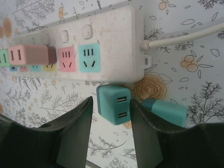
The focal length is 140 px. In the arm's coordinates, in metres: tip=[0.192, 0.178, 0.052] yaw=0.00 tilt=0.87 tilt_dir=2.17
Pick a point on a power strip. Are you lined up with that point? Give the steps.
Power strip: pixel (105, 38)
Spot straight below the gripper: (113, 100)
Error right in the image ≈ -0.014 m
Error up in the image ≈ 0.067 m
Image right, in the arm's axes = (cos(yaw), sin(yaw)) = (cos(0.00), sin(0.00)) = (1.000, 0.000)
Image up, in the arm's axes = (-sin(yaw), cos(yaw)) = (0.000, 1.000)
Move = error right × image right + error up × image up = -0.014 × (1.000, 0.000) + 0.067 × (0.000, 1.000) = (-0.014, 0.067) m
Goal = tip + move = (0.192, 0.178) + (-0.014, 0.067) = (0.178, 0.245) m
Length of the move = √((-0.014)² + 0.067²) = 0.068 m
Lined up (within 0.02 m)? 0.068 ≥ 0.02, so no
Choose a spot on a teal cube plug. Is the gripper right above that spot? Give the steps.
Teal cube plug: pixel (113, 108)
Spot straight below the gripper: (113, 100)
Error right in the image ≈ 0.002 m
Error up in the image ≈ -0.010 m
Image right, in the arm's axes = (cos(yaw), sin(yaw)) = (cos(0.00), sin(0.00)) = (1.000, 0.000)
Image up, in the arm's axes = (-sin(yaw), cos(yaw)) = (0.000, 1.000)
Move = error right × image right + error up × image up = 0.002 × (1.000, 0.000) + (-0.010) × (0.000, 1.000) = (0.002, -0.010) m
Goal = tip + move = (0.192, 0.178) + (0.002, -0.010) = (0.194, 0.168) m
Length of the move = √(0.002² + (-0.010)²) = 0.010 m
Lined up (within 0.02 m)? 0.010 < 0.02, so yes
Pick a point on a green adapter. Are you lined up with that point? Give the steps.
Green adapter: pixel (2, 57)
Spot straight below the gripper: (113, 100)
Error right in the image ≈ -0.160 m
Error up in the image ≈ 0.045 m
Image right, in the arm's axes = (cos(yaw), sin(yaw)) = (cos(0.00), sin(0.00)) = (1.000, 0.000)
Image up, in the arm's axes = (-sin(yaw), cos(yaw)) = (0.000, 1.000)
Move = error right × image right + error up × image up = -0.160 × (1.000, 0.000) + 0.045 × (0.000, 1.000) = (-0.160, 0.045) m
Goal = tip + move = (0.192, 0.178) + (-0.160, 0.045) = (0.032, 0.223) m
Length of the move = √((-0.160)² + 0.045²) = 0.166 m
Lined up (within 0.02 m)? 0.166 ≥ 0.02, so no
